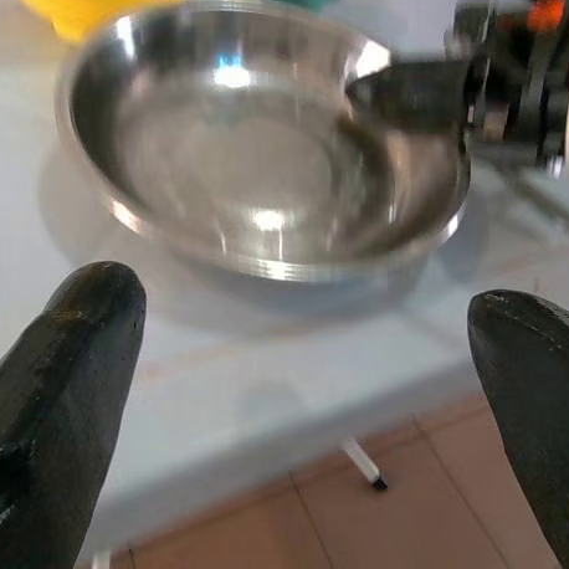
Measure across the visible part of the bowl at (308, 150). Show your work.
Real span ~ 16.8 cm
Opposite edges: (60, 84), (465, 192)
Span in the image = sqrt((465 - 60)**2 + (192 - 84)**2) = 419 px
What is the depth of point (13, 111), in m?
0.23
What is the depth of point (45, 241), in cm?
18.2
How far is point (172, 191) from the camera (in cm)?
21.8
